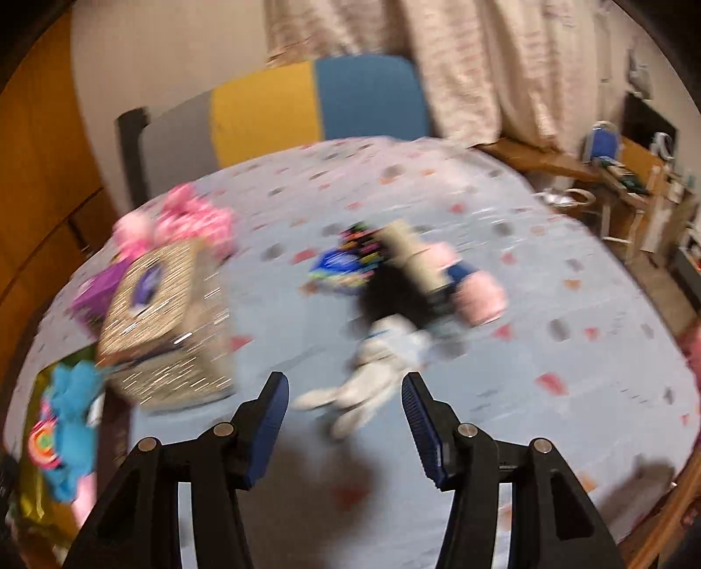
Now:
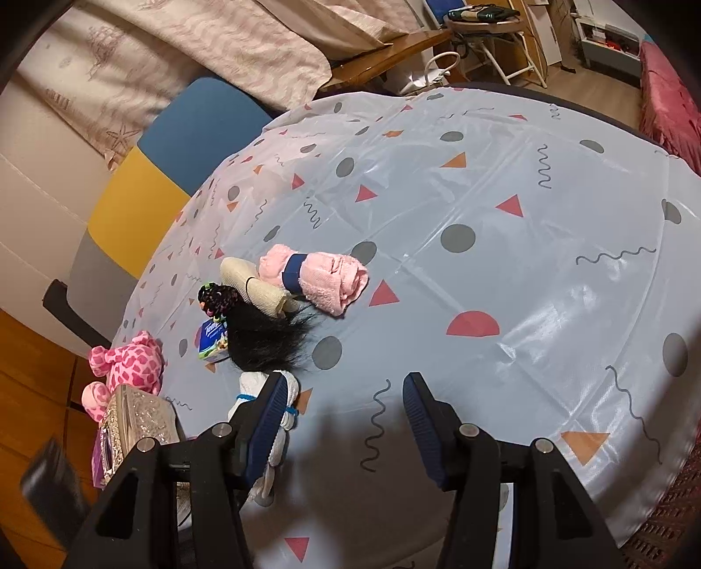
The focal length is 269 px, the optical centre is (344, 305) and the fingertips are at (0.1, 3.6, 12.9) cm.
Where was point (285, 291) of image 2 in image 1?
[447, 283]
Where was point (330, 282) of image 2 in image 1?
[486, 302]
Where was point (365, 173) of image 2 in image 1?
[513, 244]
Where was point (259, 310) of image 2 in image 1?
[410, 280]
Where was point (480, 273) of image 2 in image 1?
[563, 359]
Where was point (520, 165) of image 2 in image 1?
[605, 313]
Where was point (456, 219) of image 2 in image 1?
[561, 319]
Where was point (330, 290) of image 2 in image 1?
[481, 306]
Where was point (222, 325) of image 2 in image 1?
[362, 267]
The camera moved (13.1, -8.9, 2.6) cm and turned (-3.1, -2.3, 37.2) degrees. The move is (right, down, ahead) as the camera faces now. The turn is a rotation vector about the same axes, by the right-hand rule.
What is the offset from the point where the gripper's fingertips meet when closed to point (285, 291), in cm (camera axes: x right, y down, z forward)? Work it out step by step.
In image 1: (447, 283)
Lens distortion: small
With the camera's turn undone = (447, 283) rotated by (3.1, 2.3, -37.2) degrees = (420, 206)
Shift in x = 420 - 285 = 135 px
Pixels from centre = 420 - 344 = 76 px
Depth = (focal length × move right - pixels from centre × move ahead) / shift = (269 × 13.1 - 76 × 2.6) / 135 = (3523.9 - 197.6) / 135 = 3326.3 / 135 = 24.6 cm
Right of the camera = (x - centre x) × depth / focal length = (285 - 344) × 24.6 / 269 = -5.4 cm
Down from the camera = (y - centre y) × depth / focal length = (291 - 305) × 24.6 / 269 = -1.3 cm
Offset = (right, down, depth) - fingertips = (-5.4, -1.3, 24.6) - (0.1, 3.6, 12.9) = (-5.5, -4.9, 11.7) cm
Between the fingers? no
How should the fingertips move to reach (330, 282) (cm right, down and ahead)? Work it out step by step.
In image 1: (486, 302)
Lens distortion: too large to triangulate
Estimated depth ≈ 21.4 cm
Right of the camera = (x - centre x) × depth / focal length = (330 - 344) × 21.4 / 269 = -1.1 cm
Down from the camera = (y - centre y) × depth / focal length = (282 - 305) × 21.4 / 269 = -1.8 cm
Offset = (right, down, depth) - fingertips = (-1.1, -1.8, 21.4) - (0.1, 3.6, 12.9) = (-1.2, -5.4, 8.5) cm
Between the fingers? no
